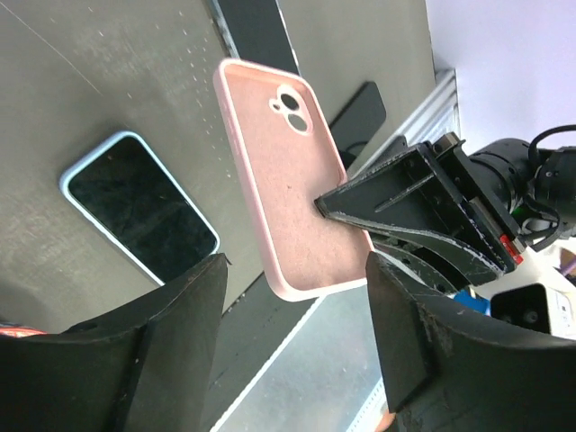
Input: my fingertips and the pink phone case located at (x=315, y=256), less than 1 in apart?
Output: No.
